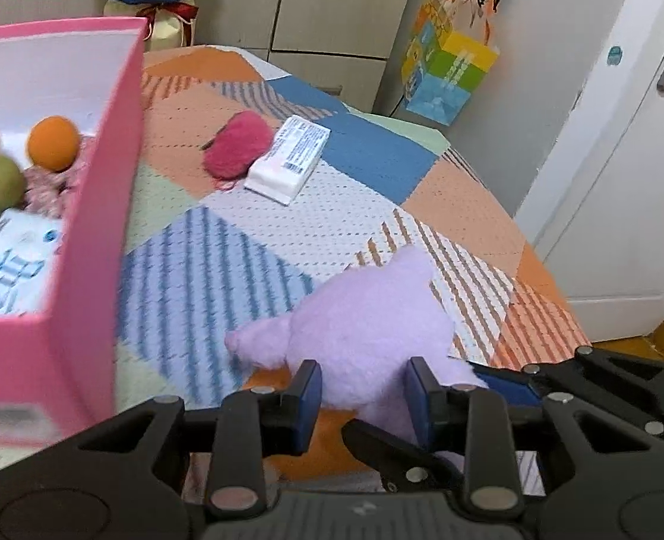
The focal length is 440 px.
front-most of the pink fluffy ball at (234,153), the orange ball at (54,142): the orange ball
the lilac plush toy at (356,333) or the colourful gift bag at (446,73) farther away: the colourful gift bag
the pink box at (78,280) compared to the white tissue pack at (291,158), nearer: the pink box
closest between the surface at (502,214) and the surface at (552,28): the surface at (502,214)
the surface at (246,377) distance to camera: 0.234 meters
